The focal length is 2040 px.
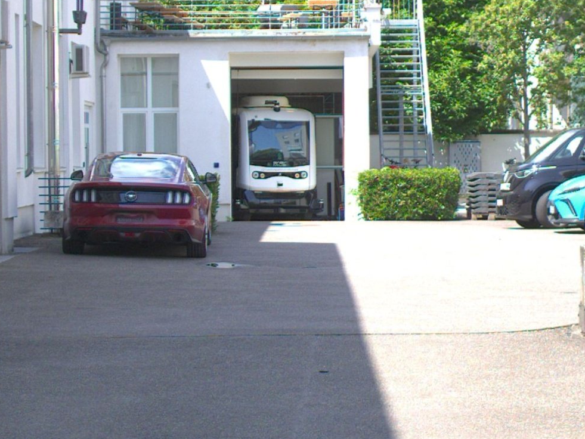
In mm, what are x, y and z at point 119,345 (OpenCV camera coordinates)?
(-1211, 873, 14341)

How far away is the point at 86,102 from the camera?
37.6m

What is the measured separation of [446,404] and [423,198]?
98.0 ft

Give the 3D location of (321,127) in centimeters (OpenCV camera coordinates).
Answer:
(65, -207, 4622)

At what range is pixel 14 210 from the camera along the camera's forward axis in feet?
87.0

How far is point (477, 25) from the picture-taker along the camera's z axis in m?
50.6

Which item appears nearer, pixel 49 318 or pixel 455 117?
pixel 49 318

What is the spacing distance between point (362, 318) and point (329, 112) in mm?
37895

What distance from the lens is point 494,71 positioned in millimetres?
54251

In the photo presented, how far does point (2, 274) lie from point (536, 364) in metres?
10.1

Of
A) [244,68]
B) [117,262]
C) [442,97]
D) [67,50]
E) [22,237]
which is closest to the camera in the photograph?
[117,262]

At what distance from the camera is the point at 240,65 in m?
43.3

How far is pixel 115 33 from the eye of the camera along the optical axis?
142ft

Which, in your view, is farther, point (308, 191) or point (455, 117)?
point (455, 117)

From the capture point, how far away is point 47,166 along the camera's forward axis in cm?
3233

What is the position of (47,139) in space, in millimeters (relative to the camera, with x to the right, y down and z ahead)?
(-3878, -1249, 32311)

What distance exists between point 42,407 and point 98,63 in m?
26.4

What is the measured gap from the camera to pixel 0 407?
38.3 feet

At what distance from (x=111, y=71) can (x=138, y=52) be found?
74 cm

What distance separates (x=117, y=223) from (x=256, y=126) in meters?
18.9

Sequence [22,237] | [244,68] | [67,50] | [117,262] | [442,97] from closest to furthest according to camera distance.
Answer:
[117,262] → [22,237] → [67,50] → [244,68] → [442,97]

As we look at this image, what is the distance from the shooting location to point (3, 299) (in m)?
18.7
